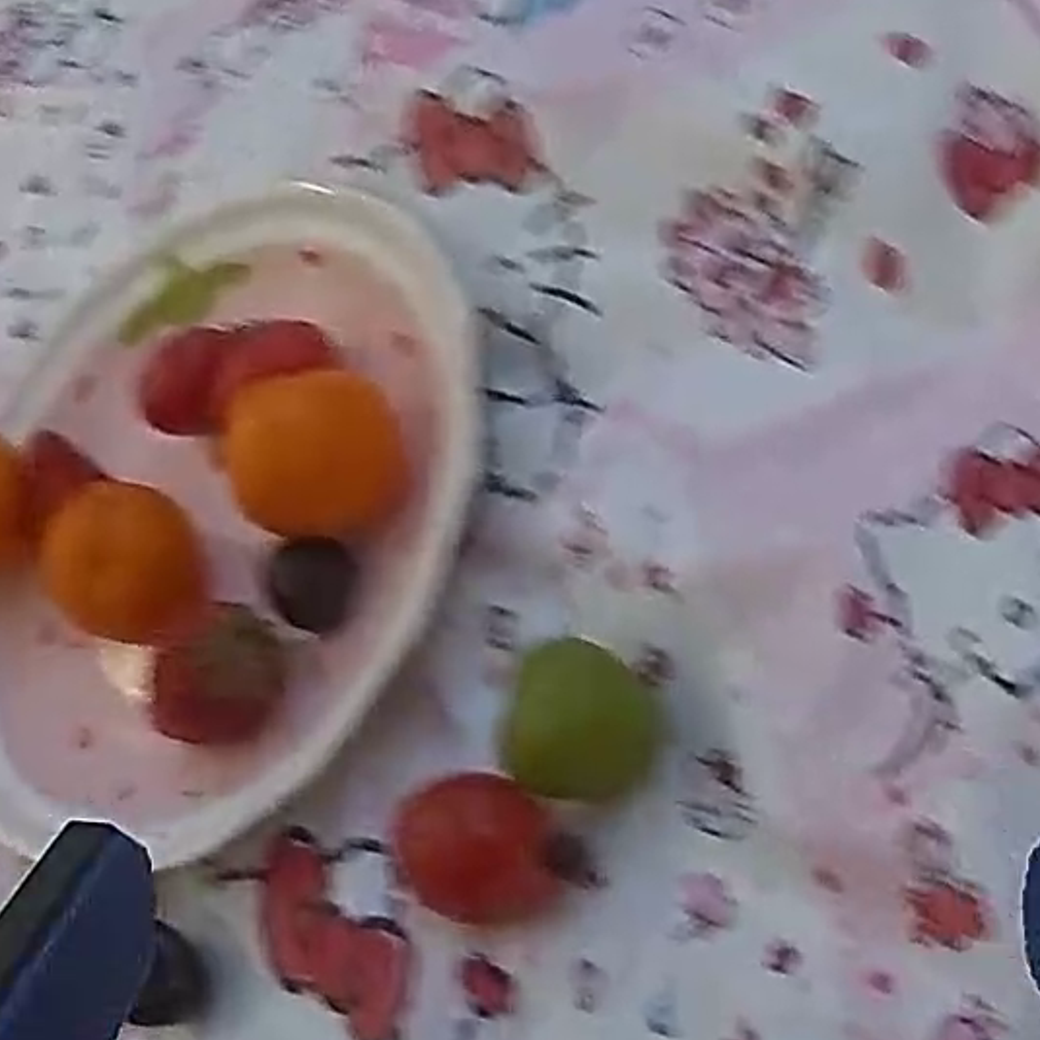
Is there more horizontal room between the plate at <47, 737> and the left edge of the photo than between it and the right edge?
no
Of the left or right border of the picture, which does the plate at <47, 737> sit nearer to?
left
